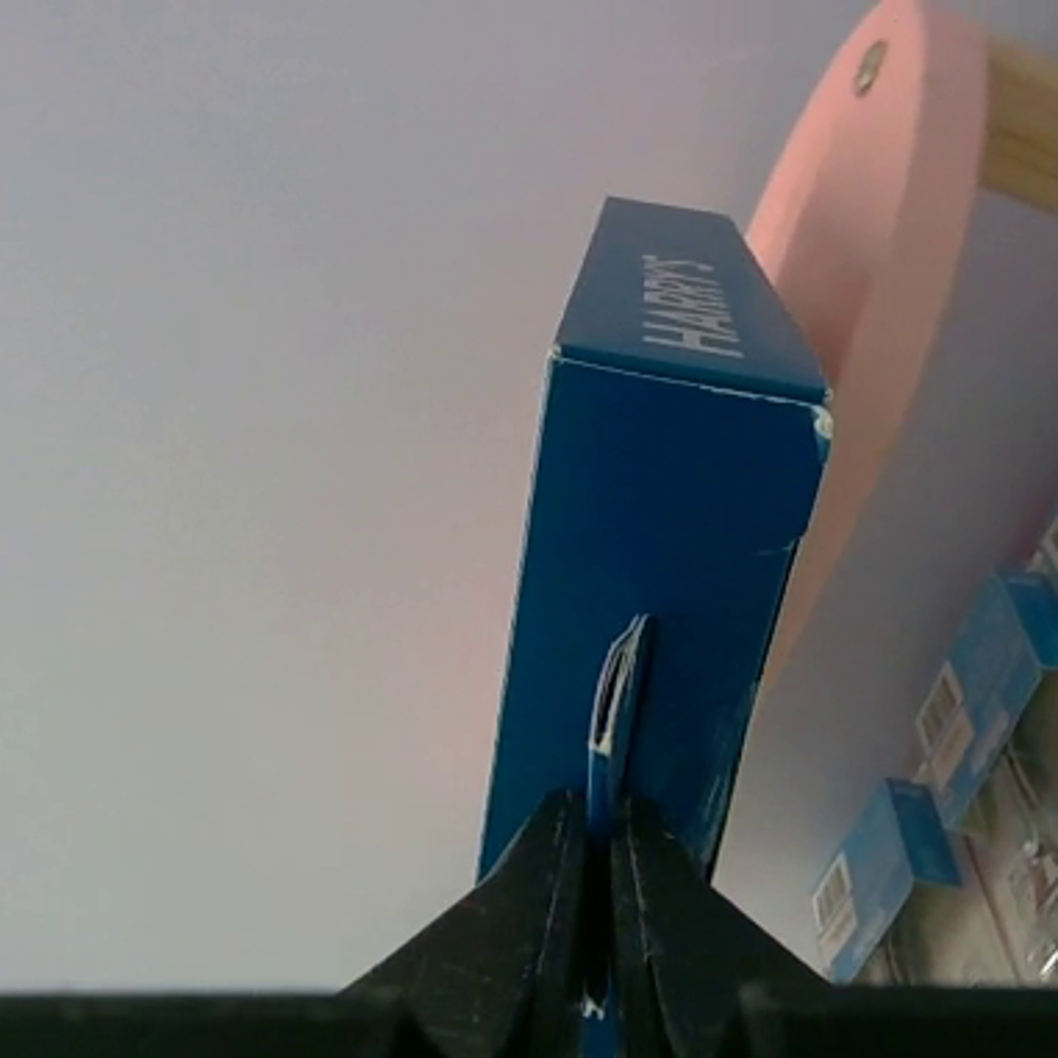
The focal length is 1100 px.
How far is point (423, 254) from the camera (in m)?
0.384
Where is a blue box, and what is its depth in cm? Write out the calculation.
Pixel: (684, 429)
Endpoints: (525, 531), (786, 569)
Apparent size = sqrt((786 - 525)**2 + (569 - 531)**2) = 264 px
Real size ~ 2.9 cm
Distance from the camera = focal length * real size / apparent size = 1100 * 2.9 / 264 = 12.1 cm
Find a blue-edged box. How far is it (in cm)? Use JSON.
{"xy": [1017, 637], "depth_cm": 39.0}
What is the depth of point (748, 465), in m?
0.115
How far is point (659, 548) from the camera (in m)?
0.121
